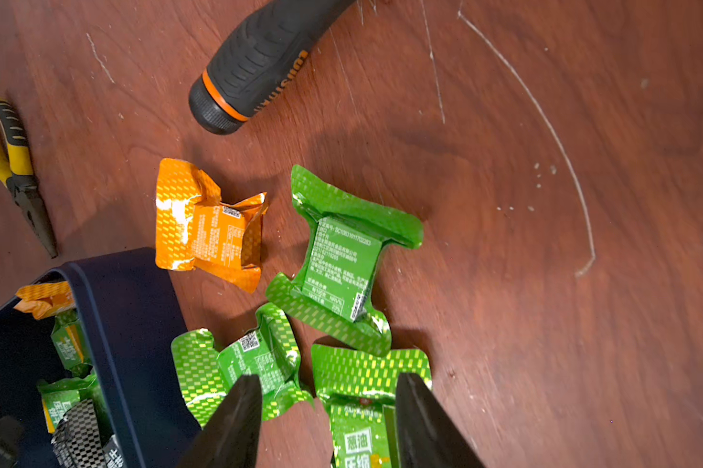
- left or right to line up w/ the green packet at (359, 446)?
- right
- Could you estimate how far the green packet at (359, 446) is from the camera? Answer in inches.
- 6.0 in
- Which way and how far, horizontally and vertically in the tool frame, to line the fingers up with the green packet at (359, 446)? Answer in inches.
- right by 0.4 in, then down by 2.9 in
